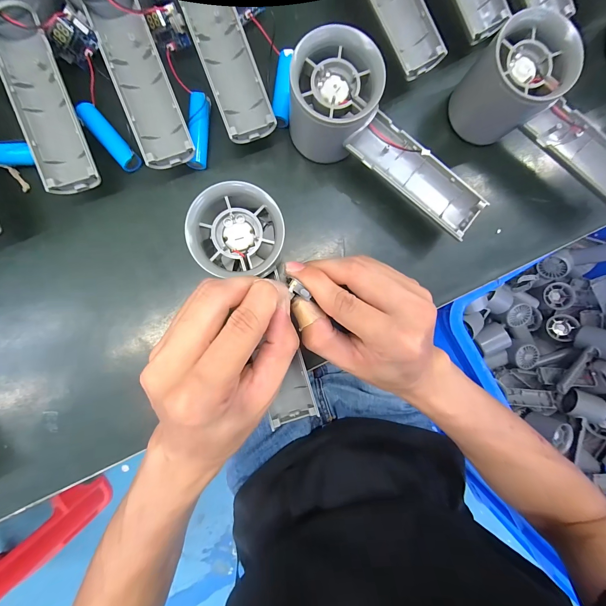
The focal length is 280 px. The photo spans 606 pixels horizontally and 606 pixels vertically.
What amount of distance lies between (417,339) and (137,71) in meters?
0.255

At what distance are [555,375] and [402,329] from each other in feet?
2.078

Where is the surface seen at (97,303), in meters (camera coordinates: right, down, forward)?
(-0.161, 0.000, 0.221)

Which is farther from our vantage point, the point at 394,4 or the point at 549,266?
the point at 549,266

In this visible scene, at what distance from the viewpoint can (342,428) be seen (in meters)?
0.344

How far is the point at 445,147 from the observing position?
249 millimetres

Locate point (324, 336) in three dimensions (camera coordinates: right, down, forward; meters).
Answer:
(0.013, 0.021, 0.174)

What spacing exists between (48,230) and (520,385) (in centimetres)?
76.8

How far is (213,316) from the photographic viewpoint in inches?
5.45

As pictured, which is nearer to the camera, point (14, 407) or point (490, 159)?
point (14, 407)

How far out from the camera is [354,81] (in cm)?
18.0

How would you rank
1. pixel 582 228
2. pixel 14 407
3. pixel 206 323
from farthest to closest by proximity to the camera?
1. pixel 582 228
2. pixel 14 407
3. pixel 206 323

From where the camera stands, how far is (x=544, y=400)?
0.566m

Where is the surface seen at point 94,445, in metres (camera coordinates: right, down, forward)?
(-0.167, 0.114, 0.227)

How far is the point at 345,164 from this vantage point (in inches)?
8.78

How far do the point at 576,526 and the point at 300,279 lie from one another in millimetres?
308

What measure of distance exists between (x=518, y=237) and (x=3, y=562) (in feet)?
3.646

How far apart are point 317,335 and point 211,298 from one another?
6.8cm

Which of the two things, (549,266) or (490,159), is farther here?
(549,266)

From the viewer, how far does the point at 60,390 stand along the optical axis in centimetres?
22.0

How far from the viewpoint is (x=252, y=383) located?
0.159 m

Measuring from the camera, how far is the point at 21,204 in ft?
0.687

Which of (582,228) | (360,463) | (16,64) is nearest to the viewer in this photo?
(16,64)
